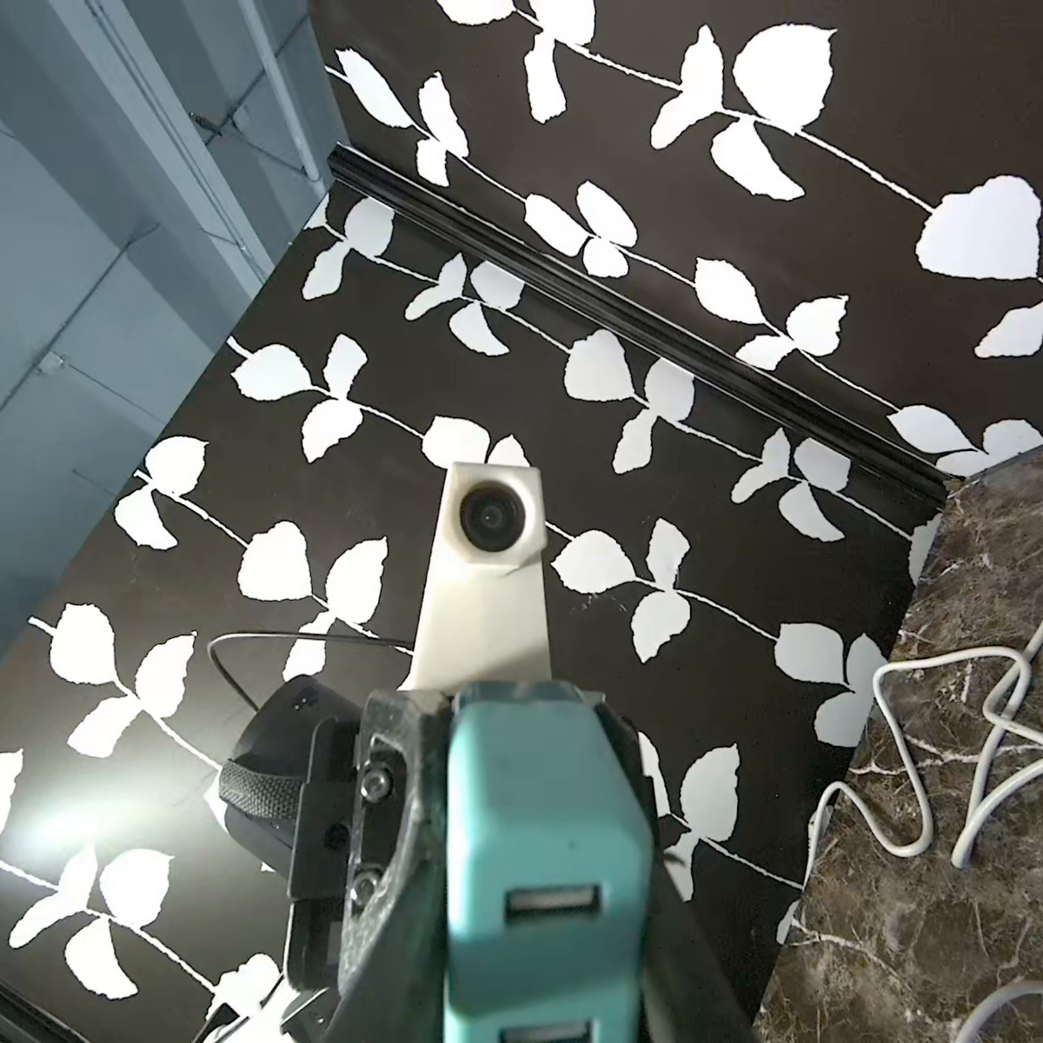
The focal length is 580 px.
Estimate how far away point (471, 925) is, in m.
0.072
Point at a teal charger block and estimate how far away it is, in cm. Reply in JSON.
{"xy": [551, 834], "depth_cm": 7.2}
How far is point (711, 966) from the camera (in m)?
0.069
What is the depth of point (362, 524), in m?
0.738
